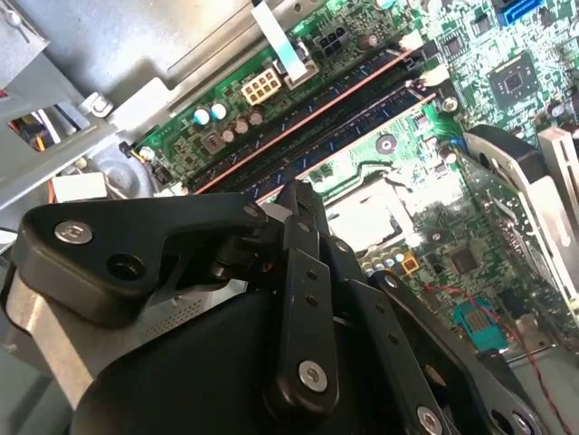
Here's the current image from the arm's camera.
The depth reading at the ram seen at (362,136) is 16.8 cm.
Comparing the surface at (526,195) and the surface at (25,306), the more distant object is the surface at (526,195).
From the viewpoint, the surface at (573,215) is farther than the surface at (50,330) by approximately 15.4 cm.
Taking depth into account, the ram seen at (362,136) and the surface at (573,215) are 15.3 cm apart.
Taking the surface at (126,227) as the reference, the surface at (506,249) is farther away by 14.5 cm.
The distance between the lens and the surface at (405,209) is 22.2 cm.
